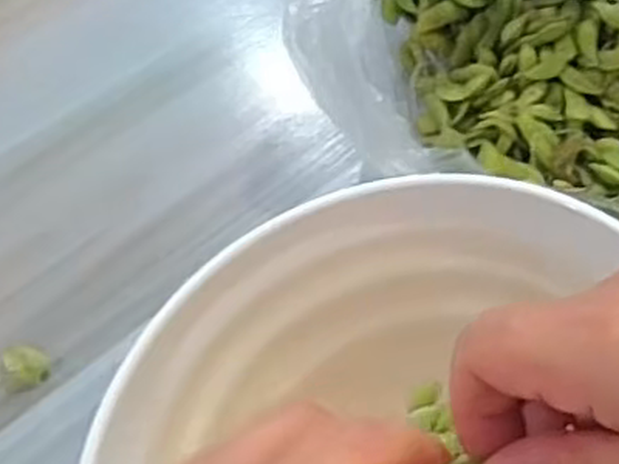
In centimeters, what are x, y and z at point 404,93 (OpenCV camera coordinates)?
(5.3, -7.5, 47.3)

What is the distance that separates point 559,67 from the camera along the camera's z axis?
0.432 meters

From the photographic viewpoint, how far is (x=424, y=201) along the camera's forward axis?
35.5 centimetres

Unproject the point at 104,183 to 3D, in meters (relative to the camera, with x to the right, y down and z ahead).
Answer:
(-0.104, -0.028, 0.512)

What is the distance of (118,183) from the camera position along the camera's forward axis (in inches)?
20.09

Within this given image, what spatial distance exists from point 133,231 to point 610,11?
27.3 centimetres

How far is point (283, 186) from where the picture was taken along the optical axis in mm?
477

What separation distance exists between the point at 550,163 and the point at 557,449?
23.5cm

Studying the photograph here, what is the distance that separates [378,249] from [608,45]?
18.3 cm

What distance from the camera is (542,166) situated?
413 mm

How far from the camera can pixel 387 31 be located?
1.586 feet

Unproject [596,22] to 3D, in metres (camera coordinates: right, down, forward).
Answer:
(0.151, -0.111, 0.435)

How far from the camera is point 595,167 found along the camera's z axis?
0.410 m

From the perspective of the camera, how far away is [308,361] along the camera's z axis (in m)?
0.365

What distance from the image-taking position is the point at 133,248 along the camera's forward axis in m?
0.479

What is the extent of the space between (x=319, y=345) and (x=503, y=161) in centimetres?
12.8
